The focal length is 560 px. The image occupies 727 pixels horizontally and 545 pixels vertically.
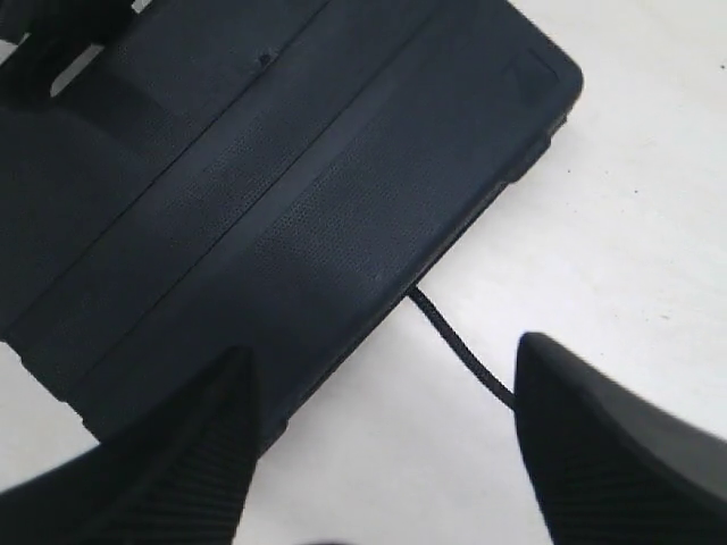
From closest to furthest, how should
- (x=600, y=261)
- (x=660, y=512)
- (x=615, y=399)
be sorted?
1. (x=660, y=512)
2. (x=615, y=399)
3. (x=600, y=261)

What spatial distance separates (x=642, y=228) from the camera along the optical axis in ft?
1.008

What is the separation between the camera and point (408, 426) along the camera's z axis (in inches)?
11.80

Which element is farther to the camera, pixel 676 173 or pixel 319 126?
pixel 676 173

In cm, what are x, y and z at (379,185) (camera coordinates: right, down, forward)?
(0.8, -2.9, 25.2)

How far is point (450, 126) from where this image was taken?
0.254 m

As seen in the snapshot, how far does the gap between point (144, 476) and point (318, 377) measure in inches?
7.15

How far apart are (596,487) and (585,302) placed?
23.9cm

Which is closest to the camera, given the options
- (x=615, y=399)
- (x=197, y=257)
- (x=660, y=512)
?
(x=660, y=512)

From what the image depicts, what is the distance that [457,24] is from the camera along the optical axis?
0.257 m

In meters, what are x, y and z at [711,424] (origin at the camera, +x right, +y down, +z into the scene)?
(0.181, 0.090, 0.293)

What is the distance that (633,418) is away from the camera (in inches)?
3.13

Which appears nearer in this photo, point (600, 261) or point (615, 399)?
point (615, 399)

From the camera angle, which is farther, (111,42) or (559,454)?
(111,42)

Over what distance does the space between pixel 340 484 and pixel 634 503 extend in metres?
0.250

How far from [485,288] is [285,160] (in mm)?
131

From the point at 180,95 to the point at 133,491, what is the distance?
22.6 cm

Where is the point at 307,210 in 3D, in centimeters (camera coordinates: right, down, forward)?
(-2.5, -1.8, 25.2)

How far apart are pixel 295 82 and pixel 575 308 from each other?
18.7cm

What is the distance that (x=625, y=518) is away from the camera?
72mm

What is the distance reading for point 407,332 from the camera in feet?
1.005

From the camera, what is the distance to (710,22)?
320 mm

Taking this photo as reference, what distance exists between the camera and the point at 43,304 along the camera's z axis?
0.254m
